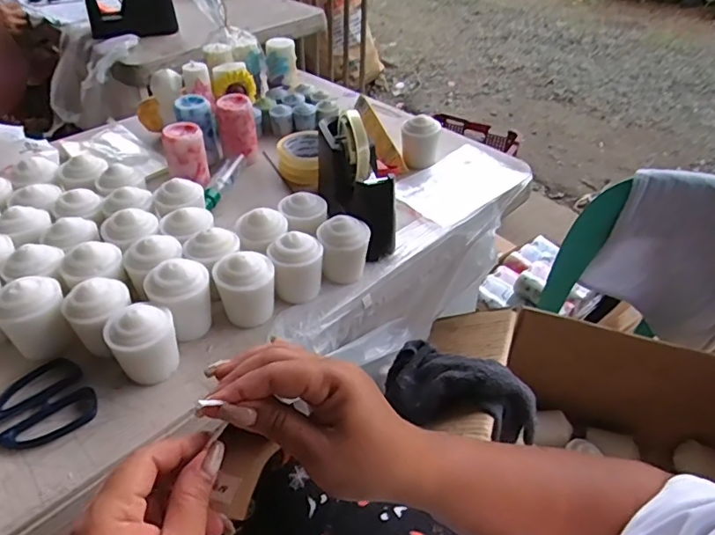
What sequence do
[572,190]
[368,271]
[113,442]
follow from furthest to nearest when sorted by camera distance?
[572,190], [368,271], [113,442]

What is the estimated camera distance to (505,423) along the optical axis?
0.61m

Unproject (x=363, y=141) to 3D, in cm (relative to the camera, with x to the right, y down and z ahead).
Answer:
(0.7, -14.5, 59.8)

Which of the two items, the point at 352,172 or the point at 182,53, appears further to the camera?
the point at 182,53

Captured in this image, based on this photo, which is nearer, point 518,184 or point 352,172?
point 352,172

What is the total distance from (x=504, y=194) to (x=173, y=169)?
46.1cm

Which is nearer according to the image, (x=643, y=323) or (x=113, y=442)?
(x=113, y=442)

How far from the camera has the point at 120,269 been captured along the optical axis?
52.3 cm

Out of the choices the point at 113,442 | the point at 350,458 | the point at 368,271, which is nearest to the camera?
the point at 350,458

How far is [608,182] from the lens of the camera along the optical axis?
89.41 inches

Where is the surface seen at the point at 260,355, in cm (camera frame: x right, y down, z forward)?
(-5.7, 5.2, 30.6)

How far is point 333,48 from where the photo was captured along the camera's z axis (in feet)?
8.45

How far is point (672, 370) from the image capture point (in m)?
0.70

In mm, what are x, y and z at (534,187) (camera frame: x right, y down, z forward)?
(794, -357, 2331)

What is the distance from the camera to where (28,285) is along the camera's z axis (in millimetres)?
473

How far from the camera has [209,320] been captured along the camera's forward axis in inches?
20.66

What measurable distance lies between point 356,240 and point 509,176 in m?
0.32

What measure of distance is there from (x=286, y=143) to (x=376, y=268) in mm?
303

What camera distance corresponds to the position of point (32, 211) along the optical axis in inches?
22.68

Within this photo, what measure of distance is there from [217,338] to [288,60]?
1.850 ft

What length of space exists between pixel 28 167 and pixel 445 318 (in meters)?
0.60

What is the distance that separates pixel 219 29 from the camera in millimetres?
852

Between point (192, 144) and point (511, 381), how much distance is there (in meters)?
0.49
